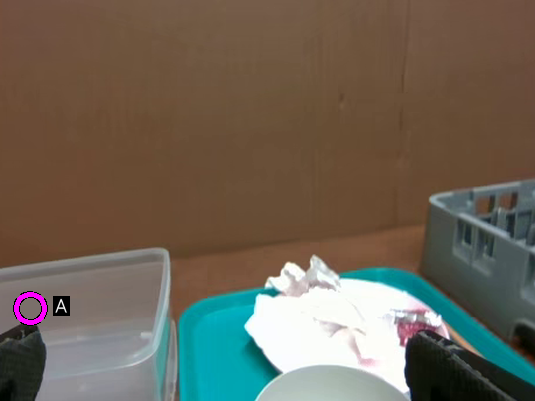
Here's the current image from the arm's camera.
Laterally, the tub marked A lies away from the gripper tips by 227mm left.
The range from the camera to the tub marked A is 431mm.
